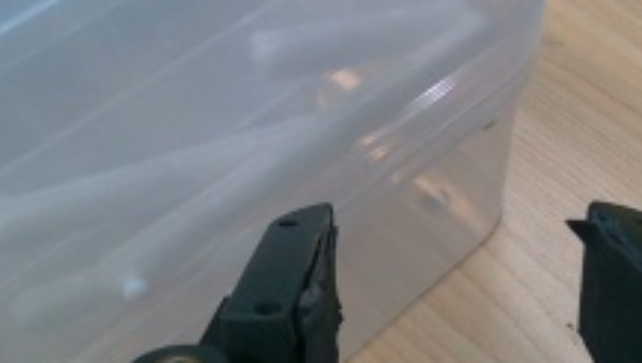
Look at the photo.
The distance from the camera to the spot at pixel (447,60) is 160 mm.
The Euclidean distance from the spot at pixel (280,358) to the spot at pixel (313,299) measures 10 mm.
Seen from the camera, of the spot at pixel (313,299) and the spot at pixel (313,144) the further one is the spot at pixel (313,144).
